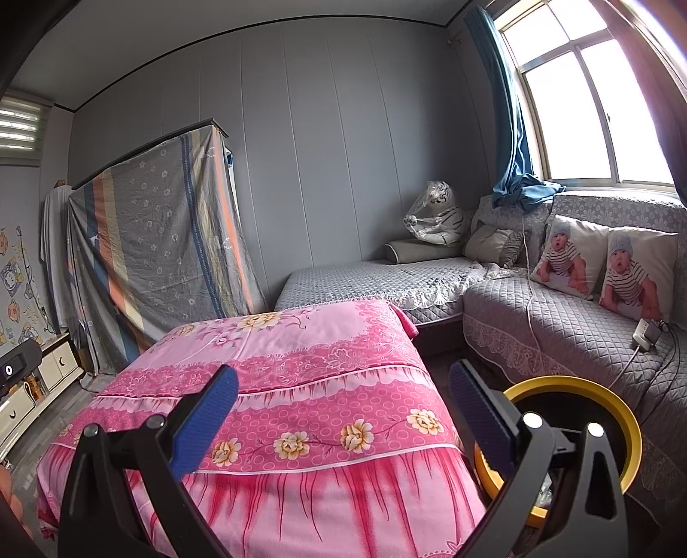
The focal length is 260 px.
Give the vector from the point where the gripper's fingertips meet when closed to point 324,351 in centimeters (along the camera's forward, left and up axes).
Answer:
(36.9, 3.8, -7.9)

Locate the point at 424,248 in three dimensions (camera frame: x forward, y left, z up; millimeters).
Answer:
(1840, -583, 316)

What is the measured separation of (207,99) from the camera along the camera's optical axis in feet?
5.16

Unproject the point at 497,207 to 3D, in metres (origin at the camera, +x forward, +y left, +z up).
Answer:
(1.558, -1.078, 0.591)

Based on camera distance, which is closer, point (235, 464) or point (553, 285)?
point (235, 464)

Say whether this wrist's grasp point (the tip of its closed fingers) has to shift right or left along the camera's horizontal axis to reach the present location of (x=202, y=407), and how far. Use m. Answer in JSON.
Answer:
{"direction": "left", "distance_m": 0.050}

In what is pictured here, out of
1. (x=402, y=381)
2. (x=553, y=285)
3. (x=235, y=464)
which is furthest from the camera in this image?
(x=553, y=285)

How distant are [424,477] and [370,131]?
221.9cm

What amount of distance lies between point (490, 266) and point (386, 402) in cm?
136.2

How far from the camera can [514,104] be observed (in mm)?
1213

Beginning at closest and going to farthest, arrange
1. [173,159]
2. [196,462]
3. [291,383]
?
1. [196,462]
2. [291,383]
3. [173,159]

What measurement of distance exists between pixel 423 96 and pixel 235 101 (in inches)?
63.87

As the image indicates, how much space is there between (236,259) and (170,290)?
0.51 m

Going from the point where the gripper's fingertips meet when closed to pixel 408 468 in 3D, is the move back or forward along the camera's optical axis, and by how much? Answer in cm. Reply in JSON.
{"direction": "forward", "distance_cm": 9.1}

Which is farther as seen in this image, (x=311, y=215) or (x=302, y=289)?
(x=311, y=215)

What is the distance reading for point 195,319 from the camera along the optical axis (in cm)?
150.7

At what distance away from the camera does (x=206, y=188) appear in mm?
1342

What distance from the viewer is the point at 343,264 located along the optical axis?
2.04m

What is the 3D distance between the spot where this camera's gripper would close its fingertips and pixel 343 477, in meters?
0.18

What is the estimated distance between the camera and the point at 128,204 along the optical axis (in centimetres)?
126.2

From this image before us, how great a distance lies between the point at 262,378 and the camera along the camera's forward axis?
444mm

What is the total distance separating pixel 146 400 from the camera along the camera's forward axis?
37.2 cm

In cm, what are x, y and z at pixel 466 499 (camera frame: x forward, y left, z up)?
(17.7, -12.0, -20.3)

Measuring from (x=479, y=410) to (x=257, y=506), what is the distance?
9.60 inches

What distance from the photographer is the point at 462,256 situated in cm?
179.9

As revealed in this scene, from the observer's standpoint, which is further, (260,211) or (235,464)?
(260,211)

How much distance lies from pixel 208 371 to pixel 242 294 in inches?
44.55
